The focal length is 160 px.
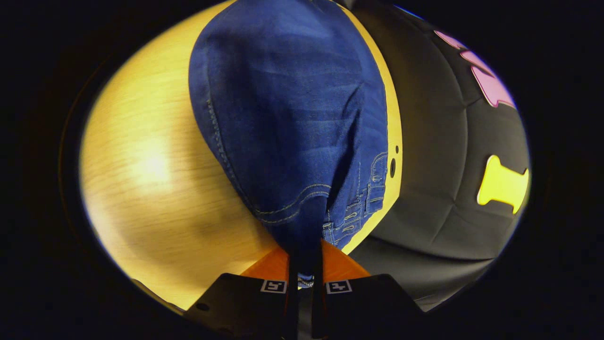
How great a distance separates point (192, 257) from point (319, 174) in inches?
5.15

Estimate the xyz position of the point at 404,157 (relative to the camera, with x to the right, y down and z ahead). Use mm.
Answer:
(357, -65, 441)

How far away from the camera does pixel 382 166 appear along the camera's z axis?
0.259 meters

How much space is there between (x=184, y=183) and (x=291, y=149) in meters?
0.078

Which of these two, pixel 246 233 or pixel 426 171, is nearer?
pixel 246 233

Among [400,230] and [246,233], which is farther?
[400,230]

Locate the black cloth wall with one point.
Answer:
(443, 141)

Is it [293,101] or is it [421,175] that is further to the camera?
[421,175]

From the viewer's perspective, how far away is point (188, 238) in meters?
0.073

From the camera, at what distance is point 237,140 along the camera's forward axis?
3.36 inches

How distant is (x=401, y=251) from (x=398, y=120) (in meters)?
0.590

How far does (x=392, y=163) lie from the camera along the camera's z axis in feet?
1.150

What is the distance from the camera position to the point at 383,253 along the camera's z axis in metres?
0.495

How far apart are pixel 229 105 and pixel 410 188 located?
585mm

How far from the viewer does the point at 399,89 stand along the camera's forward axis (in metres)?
0.344

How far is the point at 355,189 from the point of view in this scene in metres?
0.180

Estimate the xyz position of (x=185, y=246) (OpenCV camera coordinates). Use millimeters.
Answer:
(-83, 59, 71)

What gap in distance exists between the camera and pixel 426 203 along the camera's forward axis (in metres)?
0.392
